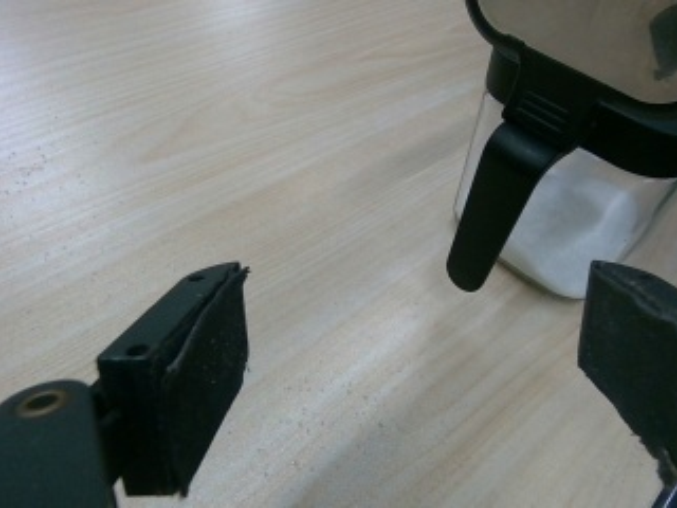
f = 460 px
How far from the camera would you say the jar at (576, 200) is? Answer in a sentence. The camera is 148 mm from the jar at (576, 200).
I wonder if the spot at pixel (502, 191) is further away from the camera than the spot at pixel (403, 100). No.
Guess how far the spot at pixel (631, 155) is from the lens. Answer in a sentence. Its depth is about 123 mm.
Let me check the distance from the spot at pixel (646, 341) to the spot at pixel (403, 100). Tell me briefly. Roughly 231 mm.
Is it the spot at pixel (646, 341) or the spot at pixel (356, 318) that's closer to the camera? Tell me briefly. The spot at pixel (646, 341), by the look of it.
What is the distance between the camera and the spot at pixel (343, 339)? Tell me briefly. 168 mm or so.
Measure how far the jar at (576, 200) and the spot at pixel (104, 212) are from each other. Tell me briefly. Looks like 190 mm.
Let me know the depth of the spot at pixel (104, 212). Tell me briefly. Maybe 207 mm.
